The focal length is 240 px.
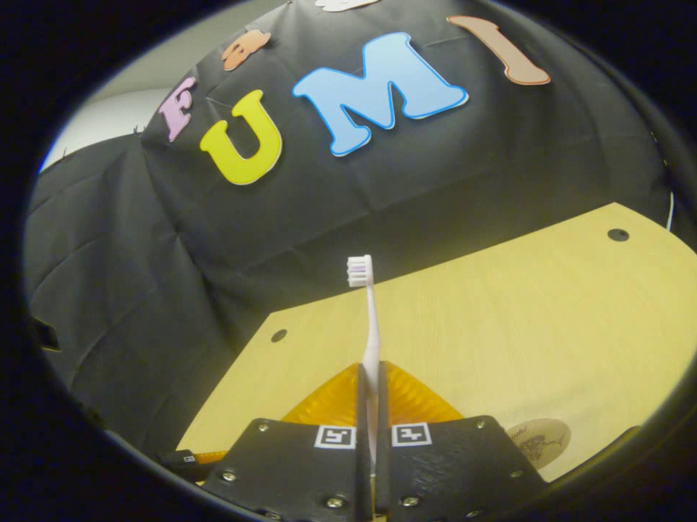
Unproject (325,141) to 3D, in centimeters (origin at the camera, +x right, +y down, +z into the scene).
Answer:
(-6.5, -34.7, 52.1)

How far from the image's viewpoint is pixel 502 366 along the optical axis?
218 mm

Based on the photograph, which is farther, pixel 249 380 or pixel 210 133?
pixel 210 133

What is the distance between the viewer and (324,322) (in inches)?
21.35

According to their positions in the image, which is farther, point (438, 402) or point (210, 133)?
point (210, 133)

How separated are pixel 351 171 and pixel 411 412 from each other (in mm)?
569

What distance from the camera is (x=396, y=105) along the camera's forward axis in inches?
15.86

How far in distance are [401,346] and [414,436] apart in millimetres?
314

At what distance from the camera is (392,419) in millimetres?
76

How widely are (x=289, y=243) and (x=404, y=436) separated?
714 millimetres

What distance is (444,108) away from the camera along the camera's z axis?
367mm

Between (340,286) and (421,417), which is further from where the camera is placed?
(340,286)

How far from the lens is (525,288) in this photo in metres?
0.31

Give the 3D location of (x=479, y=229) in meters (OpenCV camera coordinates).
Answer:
(0.315, -0.090, 0.497)

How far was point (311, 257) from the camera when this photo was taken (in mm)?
727

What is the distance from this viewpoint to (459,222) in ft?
1.66

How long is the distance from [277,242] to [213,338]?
570 mm

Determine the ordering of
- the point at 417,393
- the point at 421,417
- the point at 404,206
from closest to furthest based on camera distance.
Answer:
1. the point at 421,417
2. the point at 417,393
3. the point at 404,206

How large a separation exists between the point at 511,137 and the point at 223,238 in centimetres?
97.2

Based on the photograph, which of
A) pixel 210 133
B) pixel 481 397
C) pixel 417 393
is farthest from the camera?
pixel 210 133

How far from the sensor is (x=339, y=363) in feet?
1.24

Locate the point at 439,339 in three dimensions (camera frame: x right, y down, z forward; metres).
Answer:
(0.140, 0.140, 0.325)

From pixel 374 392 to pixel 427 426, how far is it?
5.6 centimetres
